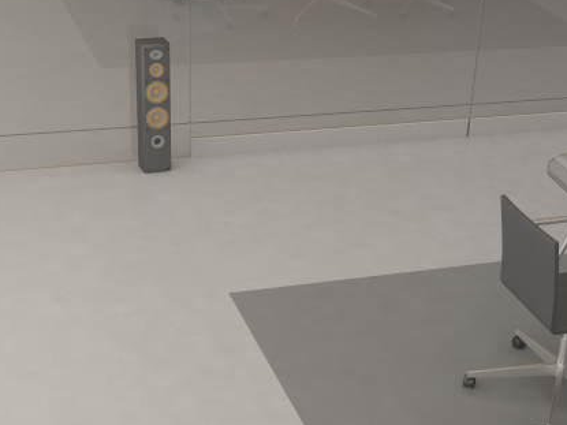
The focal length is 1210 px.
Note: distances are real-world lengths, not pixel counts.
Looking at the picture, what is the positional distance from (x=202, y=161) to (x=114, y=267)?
1333 mm

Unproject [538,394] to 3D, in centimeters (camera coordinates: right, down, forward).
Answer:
(103, 73, 479)

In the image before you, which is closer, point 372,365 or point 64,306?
point 372,365

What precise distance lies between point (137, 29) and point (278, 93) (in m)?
0.87

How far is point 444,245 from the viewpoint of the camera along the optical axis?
6.00 m

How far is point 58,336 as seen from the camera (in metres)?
5.08

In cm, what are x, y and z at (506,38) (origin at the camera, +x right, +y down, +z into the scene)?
(131, -101, 717)

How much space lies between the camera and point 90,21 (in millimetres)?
6409

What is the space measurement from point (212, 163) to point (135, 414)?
2.47 metres

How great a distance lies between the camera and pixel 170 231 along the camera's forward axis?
237 inches

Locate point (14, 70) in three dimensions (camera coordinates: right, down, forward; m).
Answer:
(-1.37, -0.72, 6.39)

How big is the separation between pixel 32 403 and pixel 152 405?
450 mm

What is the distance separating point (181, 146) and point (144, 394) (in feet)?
7.84

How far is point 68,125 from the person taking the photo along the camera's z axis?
21.7 ft

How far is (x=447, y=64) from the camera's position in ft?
23.4

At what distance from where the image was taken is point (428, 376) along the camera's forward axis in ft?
16.0

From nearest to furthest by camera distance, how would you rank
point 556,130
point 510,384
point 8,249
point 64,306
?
1. point 510,384
2. point 64,306
3. point 8,249
4. point 556,130

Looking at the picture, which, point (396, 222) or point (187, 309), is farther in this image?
point (396, 222)

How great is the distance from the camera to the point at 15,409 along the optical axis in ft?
15.0

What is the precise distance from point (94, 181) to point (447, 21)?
2.19 metres

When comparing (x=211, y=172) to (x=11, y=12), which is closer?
(x=11, y=12)

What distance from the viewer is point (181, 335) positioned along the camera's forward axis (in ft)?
16.8

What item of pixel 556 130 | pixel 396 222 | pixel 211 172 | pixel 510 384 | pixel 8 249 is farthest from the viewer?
pixel 556 130
